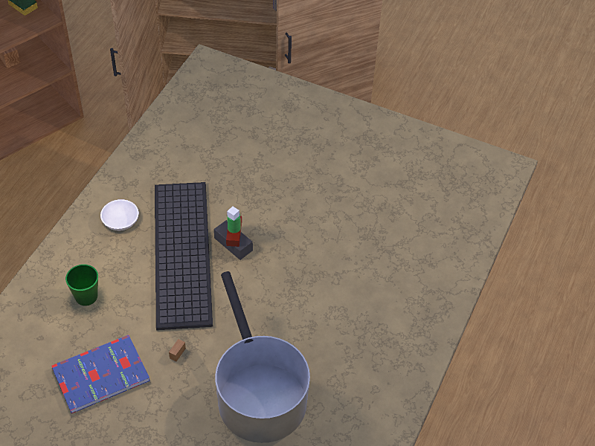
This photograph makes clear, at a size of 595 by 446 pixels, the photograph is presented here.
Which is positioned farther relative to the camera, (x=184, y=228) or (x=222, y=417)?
(x=184, y=228)

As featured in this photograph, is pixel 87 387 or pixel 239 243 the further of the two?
pixel 239 243

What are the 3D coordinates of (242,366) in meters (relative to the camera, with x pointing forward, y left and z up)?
(2.335, 0.122, -0.320)

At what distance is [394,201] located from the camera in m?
2.666

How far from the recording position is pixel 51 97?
3.928 m

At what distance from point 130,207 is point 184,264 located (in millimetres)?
226

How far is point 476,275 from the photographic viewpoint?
2528 mm

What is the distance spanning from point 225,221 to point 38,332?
516 mm

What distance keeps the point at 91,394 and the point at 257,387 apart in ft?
1.194

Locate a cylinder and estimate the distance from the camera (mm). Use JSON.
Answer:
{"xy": [233, 224], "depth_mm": 2485}

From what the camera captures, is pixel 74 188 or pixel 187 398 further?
pixel 74 188

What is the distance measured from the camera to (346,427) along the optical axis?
2.264 metres

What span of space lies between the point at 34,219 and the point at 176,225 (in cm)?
116.4

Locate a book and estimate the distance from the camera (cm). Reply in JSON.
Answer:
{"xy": [100, 373], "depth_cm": 231.5}

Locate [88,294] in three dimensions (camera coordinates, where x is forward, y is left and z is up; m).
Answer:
(2.400, 0.481, -0.165)

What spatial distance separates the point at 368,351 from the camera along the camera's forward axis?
2386mm

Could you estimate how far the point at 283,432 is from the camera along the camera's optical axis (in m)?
2.225

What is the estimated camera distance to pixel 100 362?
7.653 ft

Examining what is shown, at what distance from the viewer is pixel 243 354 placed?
2300 millimetres
